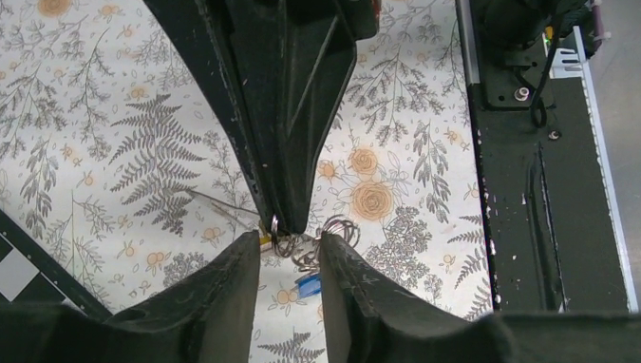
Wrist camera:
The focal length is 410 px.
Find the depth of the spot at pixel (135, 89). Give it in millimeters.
roughly 434 millimetres
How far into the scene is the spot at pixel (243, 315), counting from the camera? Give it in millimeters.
roughly 107 millimetres
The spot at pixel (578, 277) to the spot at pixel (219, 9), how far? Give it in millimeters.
roughly 416 millimetres
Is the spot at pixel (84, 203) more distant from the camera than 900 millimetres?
no
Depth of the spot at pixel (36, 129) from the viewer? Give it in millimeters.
roughly 416 millimetres
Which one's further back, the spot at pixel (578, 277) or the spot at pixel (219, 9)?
the spot at pixel (578, 277)
